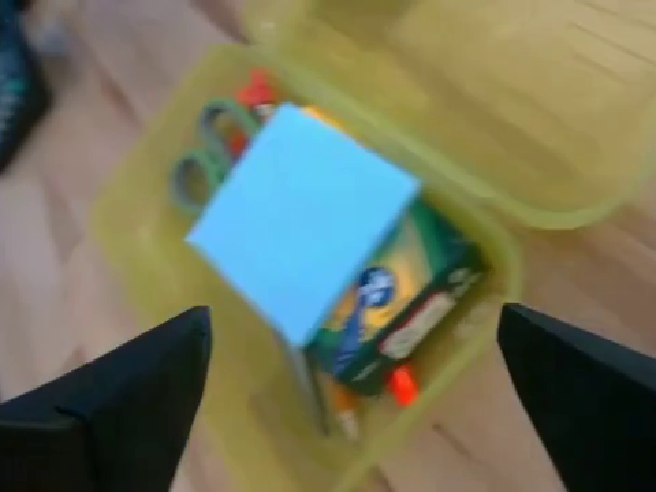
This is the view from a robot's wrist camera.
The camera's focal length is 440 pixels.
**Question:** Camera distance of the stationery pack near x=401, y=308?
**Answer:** 0.162 meters

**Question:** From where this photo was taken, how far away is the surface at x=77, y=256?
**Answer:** 0.326 meters

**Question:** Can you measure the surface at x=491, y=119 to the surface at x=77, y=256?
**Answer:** 0.297 meters

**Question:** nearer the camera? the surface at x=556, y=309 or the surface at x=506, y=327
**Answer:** the surface at x=506, y=327

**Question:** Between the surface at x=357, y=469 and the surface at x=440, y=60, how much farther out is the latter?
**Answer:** 0.033 meters

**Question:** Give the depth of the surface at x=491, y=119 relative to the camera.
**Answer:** 0.201 meters

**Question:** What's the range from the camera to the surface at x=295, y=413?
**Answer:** 0.210 meters

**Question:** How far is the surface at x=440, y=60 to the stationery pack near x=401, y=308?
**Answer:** 0.133 meters

